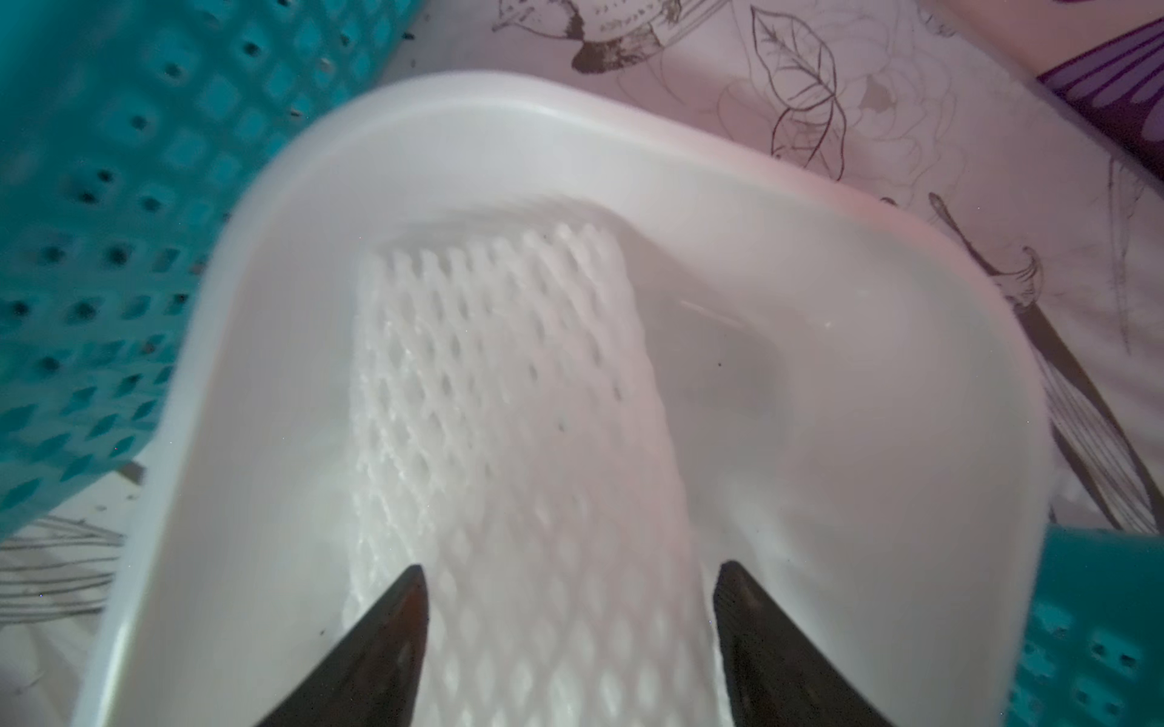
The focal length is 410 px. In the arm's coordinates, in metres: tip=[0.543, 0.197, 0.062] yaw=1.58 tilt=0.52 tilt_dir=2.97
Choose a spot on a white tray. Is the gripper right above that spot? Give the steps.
White tray: at (628, 125)
Going straight down, the gripper lands at: (562, 526)
Offset right in the picture ~ 0.007 m
Offset up in the picture ~ 0.091 m
Picture right, in the arm's axes = (cos(yaw), sin(yaw)) = (cos(1.58), sin(1.58)) = (-0.009, 1.000)
Picture up, in the arm's axes = (-sin(yaw), cos(yaw)) = (-1.000, -0.009)
Move = offset right * picture right + offset up * picture up = 0.007 * (-0.009, 1.000) + 0.091 * (-1.000, -0.009) = (-0.091, 0.006) m
New position = tip + move = (0.543, 0.197) + (-0.091, 0.006) = (0.452, 0.203) m
Distance to move = sqrt((-0.091)**2 + 0.006**2) = 0.091 m
Lined up (within 0.02 m)? 0.091 >= 0.02, so no
